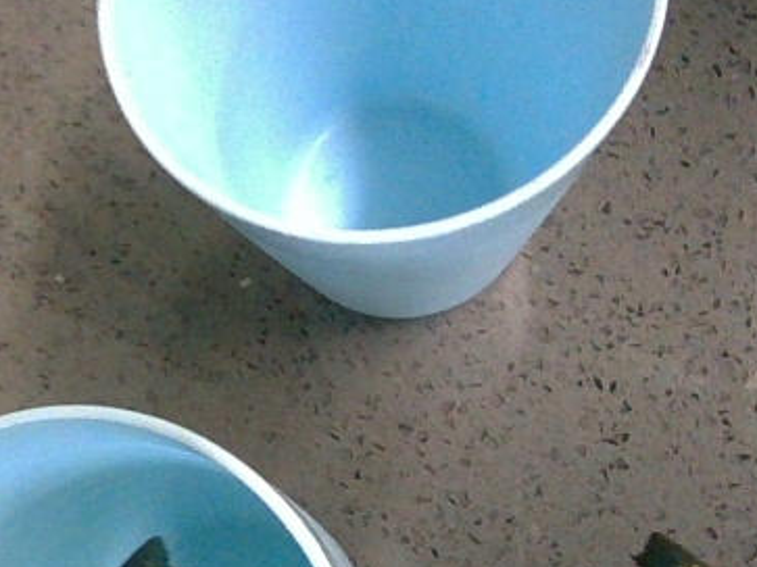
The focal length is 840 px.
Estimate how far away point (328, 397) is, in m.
0.188
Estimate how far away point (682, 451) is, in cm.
17.5
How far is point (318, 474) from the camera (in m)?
0.186
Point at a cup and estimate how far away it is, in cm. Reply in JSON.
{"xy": [378, 57], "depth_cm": 17.8}
